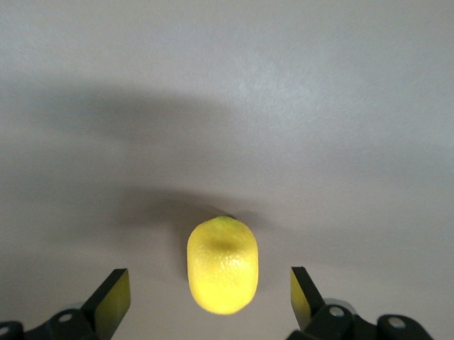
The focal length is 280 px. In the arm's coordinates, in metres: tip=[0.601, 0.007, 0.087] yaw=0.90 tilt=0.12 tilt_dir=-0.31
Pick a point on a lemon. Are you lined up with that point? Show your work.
Lemon: pixel (221, 265)
Going straight down, the gripper lands at: (211, 238)
Error right in the picture ≈ 0.007 m
Error up in the picture ≈ -0.017 m
Picture right, in the arm's axes = (cos(yaw), sin(yaw)) = (cos(0.90), sin(0.90)) = (0.622, 0.783)
Picture up, in the arm's axes = (-sin(yaw), cos(yaw)) = (-0.783, 0.622)
Move = error right · picture right + error up · picture up = 0.007 · (0.622, 0.783) + (-0.017) · (-0.783, 0.622) = (0.018, -0.005) m
New position = tip + move = (0.601, 0.007) + (0.018, -0.005) = (0.619, 0.002) m
Distance to move = √(0.018² + (-0.005)²) = 0.019 m
Lined up (within 0.02 m)? 0.019 < 0.02, so yes
